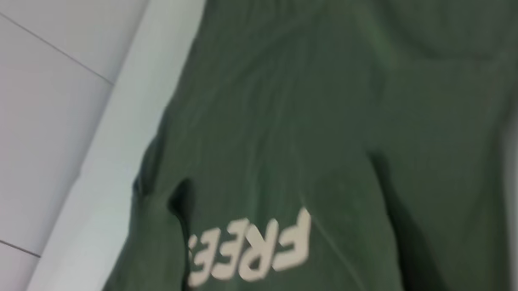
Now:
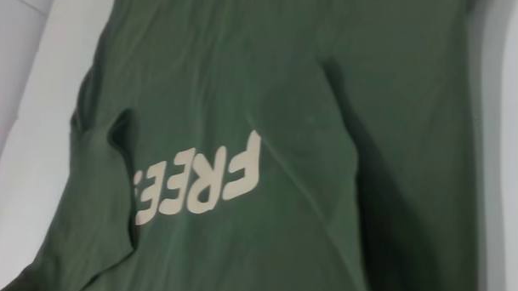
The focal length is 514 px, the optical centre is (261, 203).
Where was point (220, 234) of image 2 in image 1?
out of view
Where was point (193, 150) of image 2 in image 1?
[246, 220]
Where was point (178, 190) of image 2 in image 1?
[230, 256]
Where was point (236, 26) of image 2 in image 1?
[291, 113]
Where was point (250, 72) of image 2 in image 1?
[302, 156]
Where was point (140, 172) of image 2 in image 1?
[195, 236]
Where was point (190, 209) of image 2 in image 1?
[241, 276]
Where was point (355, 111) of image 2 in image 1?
[398, 200]
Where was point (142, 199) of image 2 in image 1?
[195, 262]
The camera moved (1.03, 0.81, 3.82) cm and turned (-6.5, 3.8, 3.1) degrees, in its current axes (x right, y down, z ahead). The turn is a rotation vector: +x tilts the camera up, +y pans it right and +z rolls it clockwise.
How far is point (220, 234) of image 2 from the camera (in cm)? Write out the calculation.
Same point in image 1: out of view, so can't triangulate
Depth ≈ 34.4 cm
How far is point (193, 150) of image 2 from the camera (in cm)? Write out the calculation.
Same point in image 1: (246, 220)
Lens distortion: small
Without the rotation = (246, 220) rotated by (6.5, -3.8, -3.1) degrees = (211, 163)
Shift in x = 211 − 193 = 18 px
Pixels from centre = 211 − 261 = -50 px
Depth = (focal length × move right − pixels from centre × move ahead) / shift = (514 × 1.03 − (-50) × 3.82) / 18 = (529.42 − (-191)) / 18 = 720.42 / 18 = 40.0 cm
